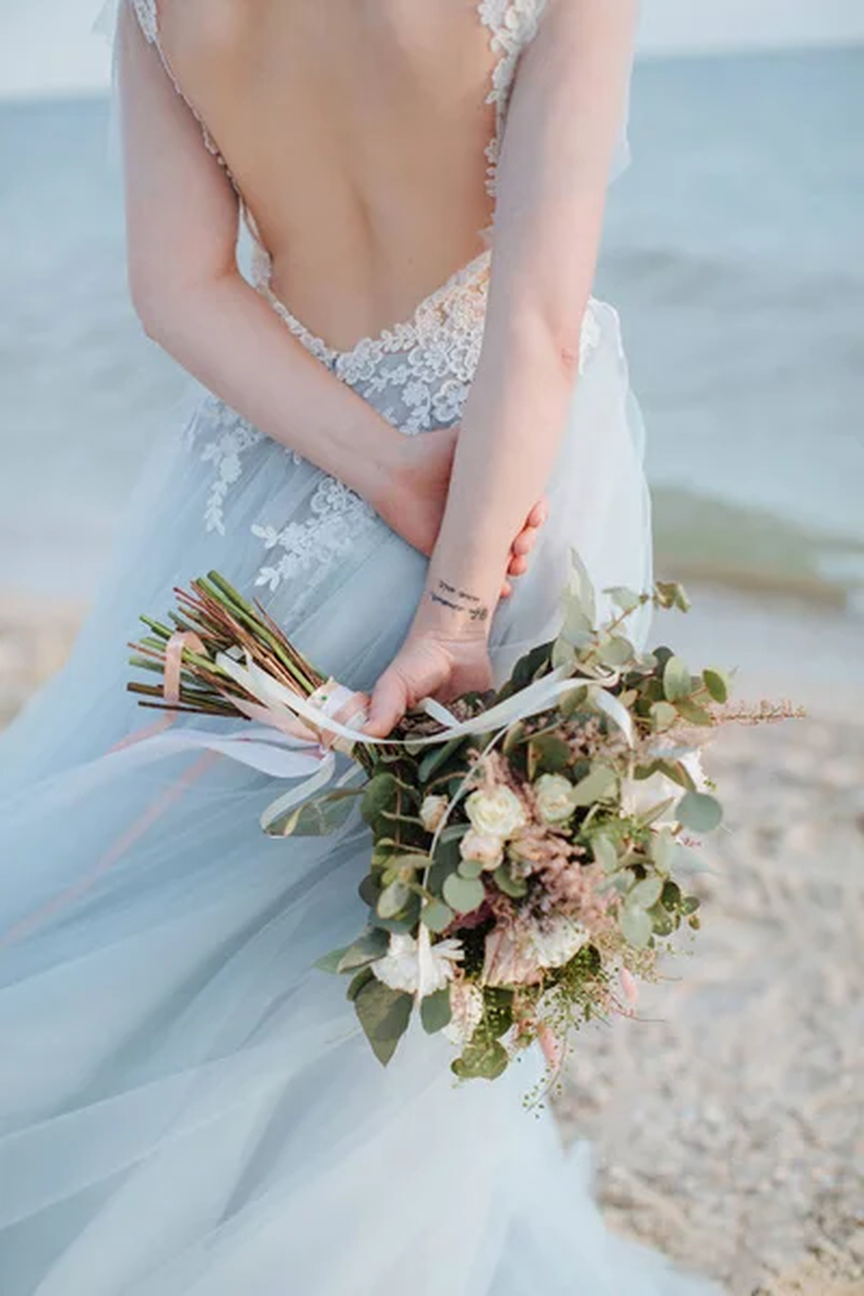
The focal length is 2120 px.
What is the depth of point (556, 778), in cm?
144.0
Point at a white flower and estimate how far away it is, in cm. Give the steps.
Location: (530, 949)
Edges: (484, 966), (586, 929)
Span in pixels = √((586 − 484)² + (966 − 929)²) = 109 px
True span ≈ 7.4 cm
Distance = focal length × true span / span in pixels = 2120 × 7.4 / 109 = 143.9 cm
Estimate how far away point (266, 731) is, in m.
1.540
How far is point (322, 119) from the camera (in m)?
1.578
